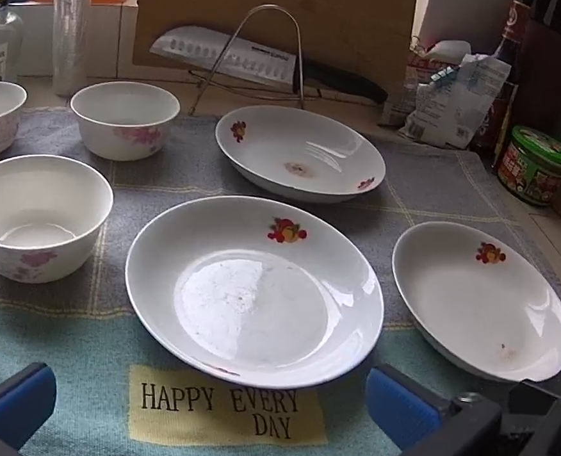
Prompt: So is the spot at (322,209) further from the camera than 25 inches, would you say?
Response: No.

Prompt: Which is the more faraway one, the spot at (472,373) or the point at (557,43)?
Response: The more distant is the point at (557,43).

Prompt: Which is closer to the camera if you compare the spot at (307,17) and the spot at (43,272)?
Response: The spot at (43,272) is closer.

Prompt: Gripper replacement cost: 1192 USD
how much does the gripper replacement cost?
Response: The gripper replacement costs 1192 USD.

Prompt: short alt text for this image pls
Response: Floral white dishes on a kitchen counter

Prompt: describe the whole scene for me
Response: Several white plates and bowls with floral decorations are spread out on a cloth. Behind them a large black-handled knife lies near a wire stand and a brown board, with some packaging, a bottle and a green container off to the right. Blue and black gripper parts show at the bottom corners.

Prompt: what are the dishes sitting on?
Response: They're on a grey and teal cloth with yellow stripes, laid over a counter.

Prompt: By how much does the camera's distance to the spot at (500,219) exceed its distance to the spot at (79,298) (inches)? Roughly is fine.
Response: 9 inches, approximately.

